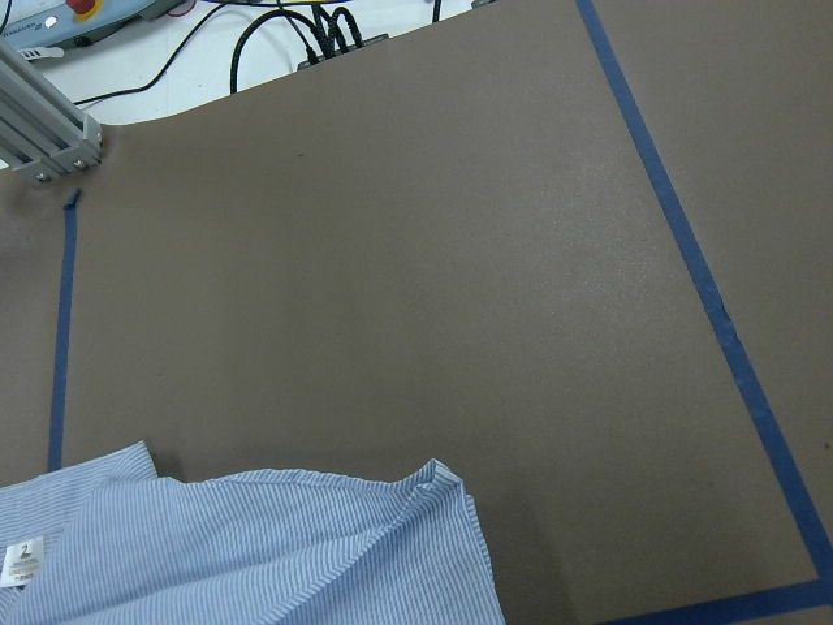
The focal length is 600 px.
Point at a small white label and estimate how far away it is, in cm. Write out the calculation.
Position in the image: (24, 556)
Edges: (22, 542), (22, 585)
Size in the image = 585 - 542 = 43 px
Physical size ~ 2.4 cm
Depth = focal length * physical size / size in the image = 600 * 2.4 / 43 = 33.5 cm
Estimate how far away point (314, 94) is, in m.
0.440
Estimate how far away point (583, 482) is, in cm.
29.6
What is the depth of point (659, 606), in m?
0.268
